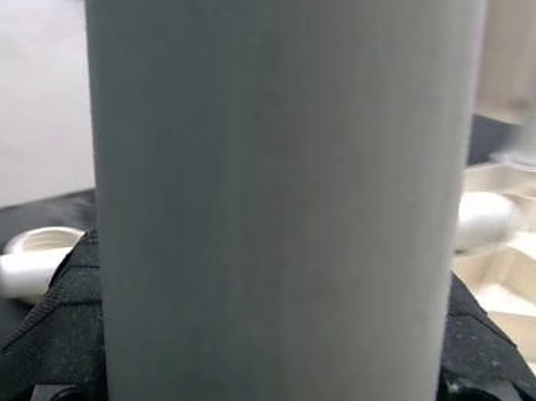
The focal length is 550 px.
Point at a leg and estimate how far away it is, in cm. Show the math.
Pixel: (288, 157)
Edges: (96, 171), (462, 171)
Span in pixels = 462 - 96 = 366 px
Physical span ≈ 4.1 cm
Distance = focal length × physical span / span in pixels = 550 × 4.1 / 366 = 6.2 cm
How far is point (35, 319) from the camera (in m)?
0.069
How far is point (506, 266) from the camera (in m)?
0.336
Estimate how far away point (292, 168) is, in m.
0.058
